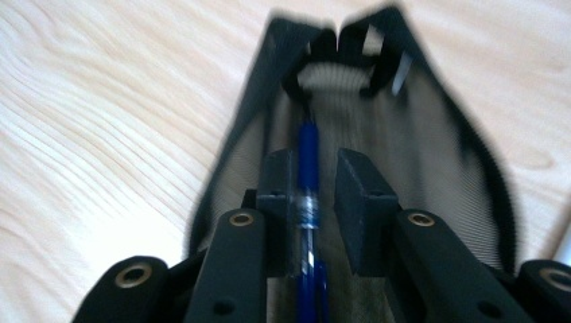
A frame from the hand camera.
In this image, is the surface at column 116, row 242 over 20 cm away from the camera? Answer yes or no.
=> No
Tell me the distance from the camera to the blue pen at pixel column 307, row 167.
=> 15.9 cm
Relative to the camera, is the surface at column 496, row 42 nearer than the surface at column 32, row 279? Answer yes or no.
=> No
